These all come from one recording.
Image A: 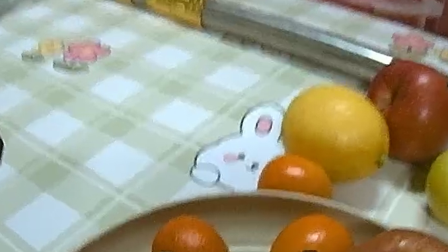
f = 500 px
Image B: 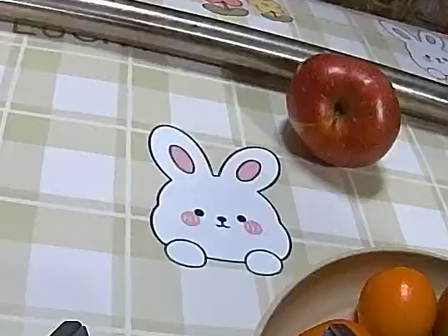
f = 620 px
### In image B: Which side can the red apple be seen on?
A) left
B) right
B)

